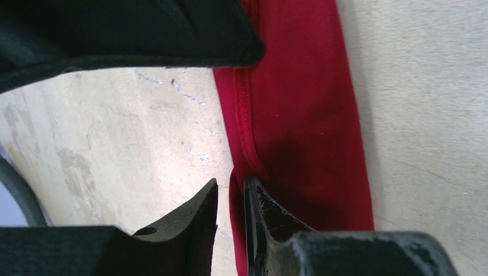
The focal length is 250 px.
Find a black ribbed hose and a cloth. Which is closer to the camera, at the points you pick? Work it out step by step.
Black ribbed hose: at (17, 187), depth ≈ 41.3 cm
Cloth: at (289, 100), depth ≈ 12.4 cm
Comparison: 12.4 < 41.3
Closer: cloth
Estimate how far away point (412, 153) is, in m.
0.108
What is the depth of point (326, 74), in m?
0.112
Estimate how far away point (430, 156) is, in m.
0.105
